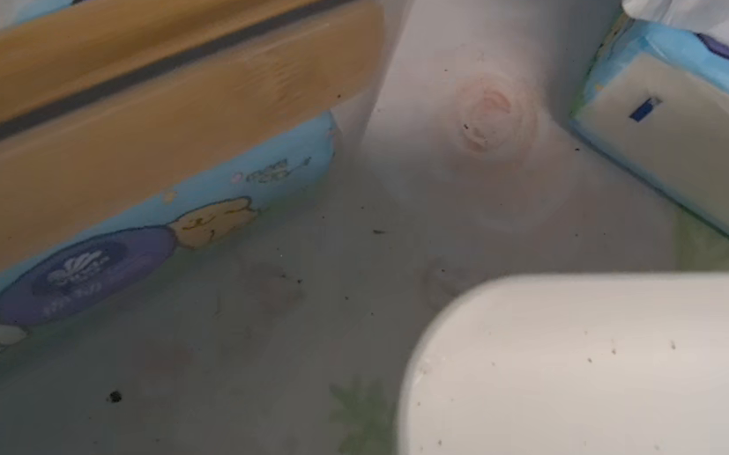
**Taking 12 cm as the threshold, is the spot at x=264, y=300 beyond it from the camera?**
yep

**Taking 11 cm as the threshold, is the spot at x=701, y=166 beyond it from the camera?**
yep

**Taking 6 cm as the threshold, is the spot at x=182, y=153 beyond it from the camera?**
yep

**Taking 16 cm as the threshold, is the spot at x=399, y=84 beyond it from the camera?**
yep

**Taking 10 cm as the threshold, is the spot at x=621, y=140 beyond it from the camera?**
yep

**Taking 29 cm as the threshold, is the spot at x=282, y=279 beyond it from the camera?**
nope

